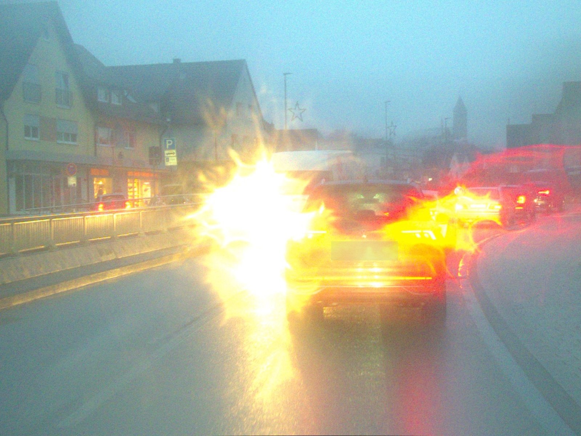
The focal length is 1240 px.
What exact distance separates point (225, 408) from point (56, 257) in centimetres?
1342

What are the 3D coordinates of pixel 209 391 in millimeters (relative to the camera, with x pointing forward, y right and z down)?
(9687, -628, 1337)

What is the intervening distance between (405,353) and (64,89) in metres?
61.7

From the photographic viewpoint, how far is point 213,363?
11295 mm

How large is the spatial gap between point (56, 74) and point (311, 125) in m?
60.6

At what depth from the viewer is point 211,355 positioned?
468 inches

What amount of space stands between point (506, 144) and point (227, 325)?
10.1 metres

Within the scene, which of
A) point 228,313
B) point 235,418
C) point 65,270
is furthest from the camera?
point 65,270

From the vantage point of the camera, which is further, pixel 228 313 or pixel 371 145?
pixel 228 313

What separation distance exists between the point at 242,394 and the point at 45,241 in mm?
13117

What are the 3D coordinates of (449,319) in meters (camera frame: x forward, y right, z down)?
(12.97, 1.66, 1.05)

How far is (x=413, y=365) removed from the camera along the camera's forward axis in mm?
12920

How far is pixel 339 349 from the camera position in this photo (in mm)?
12566

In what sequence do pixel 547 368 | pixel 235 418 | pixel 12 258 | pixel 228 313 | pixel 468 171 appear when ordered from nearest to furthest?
pixel 235 418
pixel 547 368
pixel 228 313
pixel 12 258
pixel 468 171

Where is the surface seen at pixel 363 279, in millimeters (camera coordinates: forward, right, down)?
(12992, 760, 644)

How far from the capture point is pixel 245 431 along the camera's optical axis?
320 inches

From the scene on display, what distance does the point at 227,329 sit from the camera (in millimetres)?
14089

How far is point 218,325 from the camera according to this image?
1433 cm

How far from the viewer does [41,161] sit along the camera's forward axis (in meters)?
67.4

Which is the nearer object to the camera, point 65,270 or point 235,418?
point 235,418

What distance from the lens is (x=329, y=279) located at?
1305cm

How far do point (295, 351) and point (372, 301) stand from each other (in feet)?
3.17

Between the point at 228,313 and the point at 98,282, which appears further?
the point at 98,282
